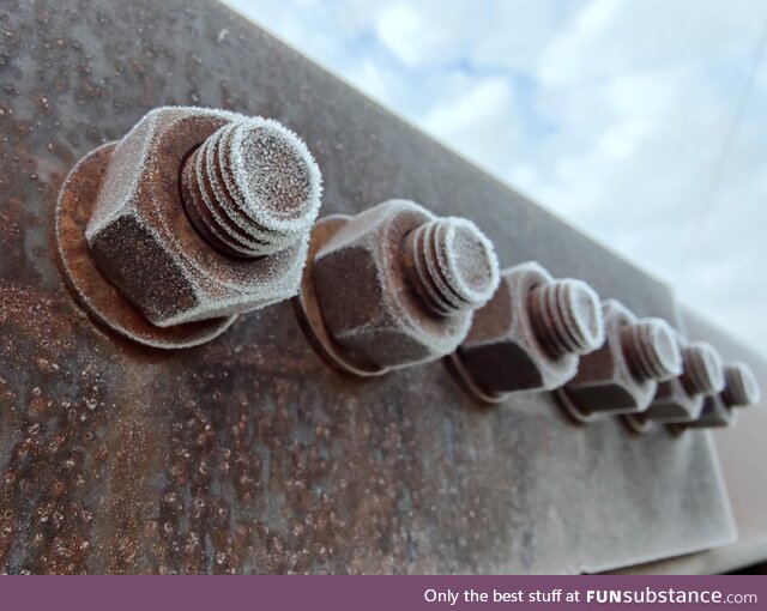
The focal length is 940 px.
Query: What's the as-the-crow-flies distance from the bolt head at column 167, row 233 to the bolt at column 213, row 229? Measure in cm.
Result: 0.8 centimetres
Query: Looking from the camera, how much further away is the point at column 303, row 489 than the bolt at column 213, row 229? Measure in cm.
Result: 4.5 centimetres
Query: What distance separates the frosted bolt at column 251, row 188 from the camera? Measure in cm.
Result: 16.9 centimetres
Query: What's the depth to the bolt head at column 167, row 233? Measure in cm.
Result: 17.1 centimetres
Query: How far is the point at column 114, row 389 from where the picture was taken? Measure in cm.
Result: 18.8 centimetres
